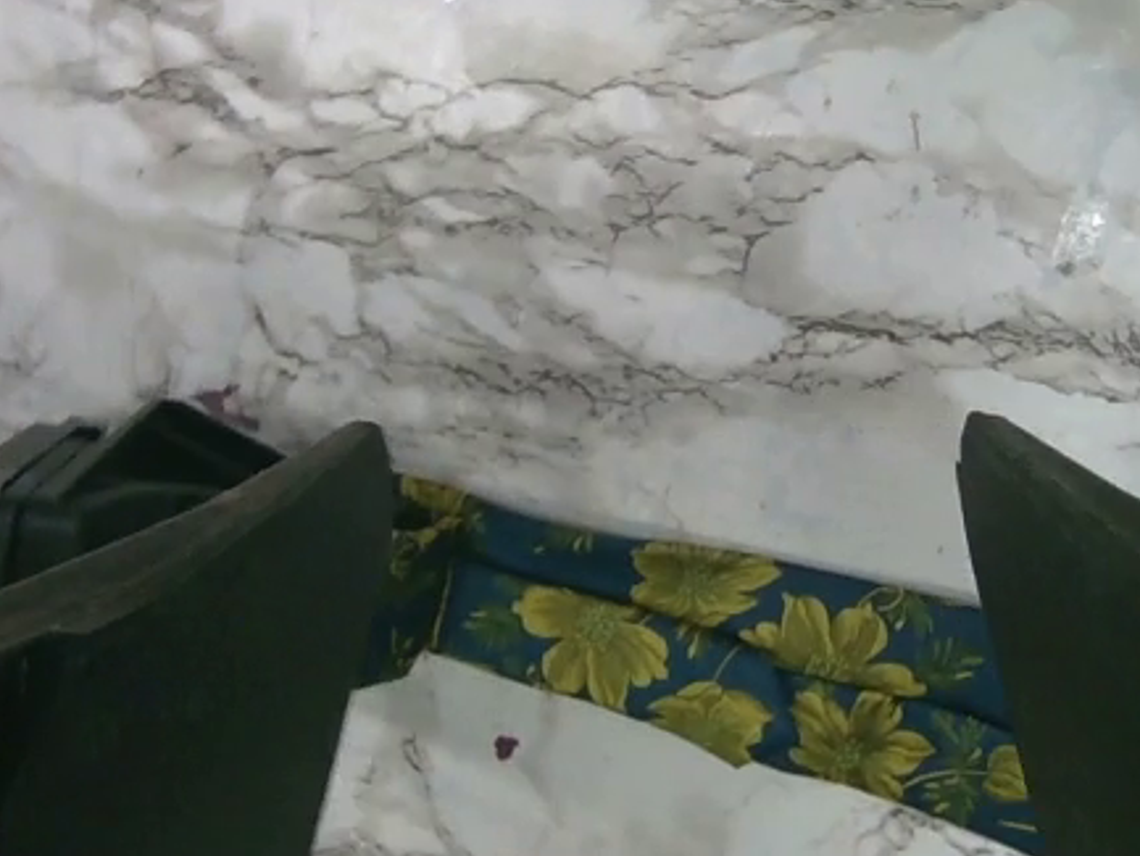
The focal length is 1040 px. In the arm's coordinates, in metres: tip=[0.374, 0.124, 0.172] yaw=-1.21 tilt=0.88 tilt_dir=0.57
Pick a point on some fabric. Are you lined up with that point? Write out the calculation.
Fabric: pixel (788, 667)
Spot straight below the gripper: (824, 361)
Gap right in the image ~ -0.011 m
Gap up in the image ~ -0.089 m
Image right, in the arm's axes = (cos(yaw), sin(yaw)) = (cos(-1.21), sin(-1.21)) = (0.353, -0.936)
Image up, in the arm's axes = (-sin(yaw), cos(yaw)) = (0.936, 0.353)
Move = gap right * image right + gap up * image up = -0.011 * (0.353, -0.936) + (-0.089) * (0.936, 0.353) = (-0.087, -0.021) m
New position = tip + move = (0.374, 0.124) + (-0.087, -0.021) = (0.287, 0.103) m
Distance to move = sqrt((-0.087)**2 + (-0.021)**2) = 0.089 m
Lined up (within 0.02 m)? 0.089 >= 0.02, so no
